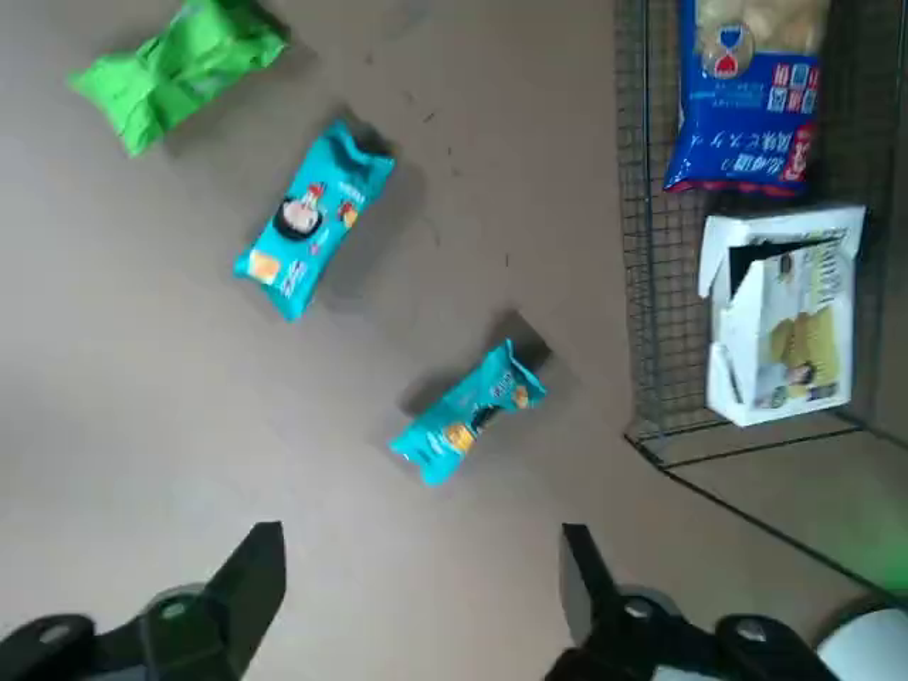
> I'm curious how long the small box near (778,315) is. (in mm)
Roughly 156 mm.
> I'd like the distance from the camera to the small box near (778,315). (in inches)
Approximately 15.4 in.
